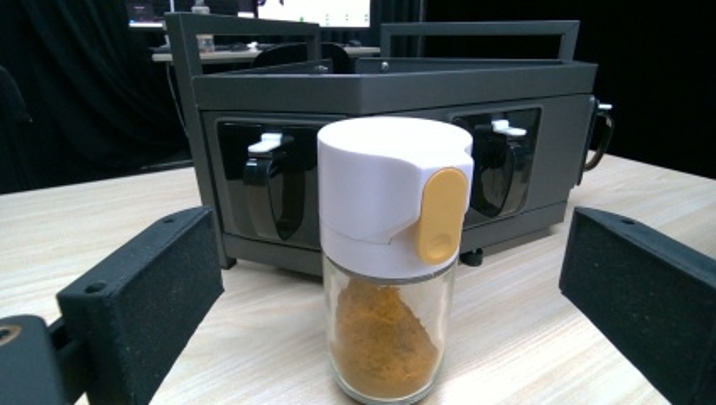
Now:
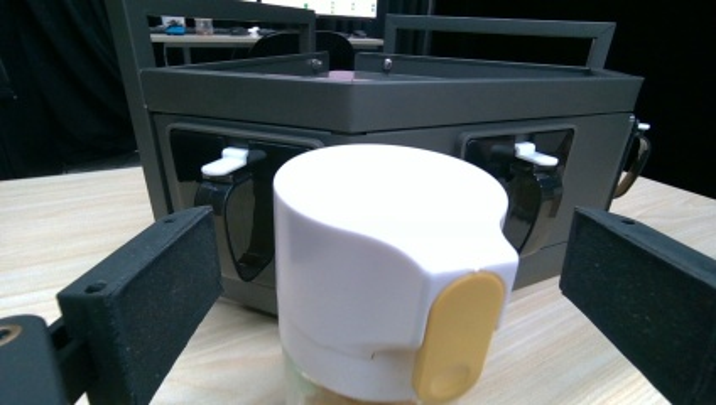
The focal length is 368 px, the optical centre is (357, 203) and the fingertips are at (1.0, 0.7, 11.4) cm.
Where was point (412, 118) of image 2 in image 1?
[409, 102]
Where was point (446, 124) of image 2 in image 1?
[436, 106]
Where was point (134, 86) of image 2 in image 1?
[187, 90]
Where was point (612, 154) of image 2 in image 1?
[576, 129]
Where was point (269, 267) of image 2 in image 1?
[299, 229]
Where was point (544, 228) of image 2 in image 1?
[519, 193]
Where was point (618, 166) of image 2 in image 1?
[585, 140]
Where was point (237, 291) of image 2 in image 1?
[272, 256]
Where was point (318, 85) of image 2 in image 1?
[334, 79]
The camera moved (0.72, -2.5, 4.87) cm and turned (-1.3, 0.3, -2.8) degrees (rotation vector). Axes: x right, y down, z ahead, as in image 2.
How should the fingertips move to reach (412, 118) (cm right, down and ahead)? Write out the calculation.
Match in image 1: (409, 102)
Lens distortion: small
Corrected for the turn = (409, 102) rotated by (1.3, -0.3, 2.8) degrees = (412, 96)
Shift in y = 96 - 118 = -22 px
Pixels from centre = 96 - 203 = -107 px
Depth = (focal length * move down - pixels from centre * move ahead) / shift = (368 * (-2.5) - (-107) * 4.87) / (-22) = (-920 - (-521.09)) / (-22) = -398.91 / (-22) = 18.1 cm
Right of the camera = (x - centre x) * depth / focal length = (412 - 357) * 18.1 / 368 = 2.7 cm
Down from the camera = (y - centre y) * depth / focal length = (118 - 203) * 18.1 / 368 = -4.2 cm
Offset = (right, down, depth) - fingertips = (2.7, -4.2, 18.1) - (1.0, 0.7, 11.4) = (1.7, -4.9, 6.7) cm
Between the fingers? no
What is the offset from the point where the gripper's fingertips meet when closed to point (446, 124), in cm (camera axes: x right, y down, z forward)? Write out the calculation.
Match in image 1: (436, 106)
Lens distortion: small
Corrected for the turn = (436, 106) rotated by (1.3, -0.3, 2.8) degrees = (439, 101)
Shift in y = 101 - 124 = -23 px
Pixels from centre = 101 - 203 = -102 px
Depth = (focal length * move down - pixels from centre * move ahead) / shift = (368 * (-2.5) - (-102) * 4.87) / (-23) = (-920 - (-496.74)) / (-23) = -423.26 / (-23) = 18.4 cm
Right of the camera = (x - centre x) * depth / focal length = (446 - 357) * 18.4 / 368 = 4.5 cm
Down from the camera = (y - centre y) * depth / focal length = (124 - 203) * 18.4 / 368 = -3.9 cm
Offset = (right, down, depth) - fingertips = (4.5, -3.9, 18.4) - (1.0, 0.7, 11.4) = (3.5, -4.6, 7.0) cm
Between the fingers? no
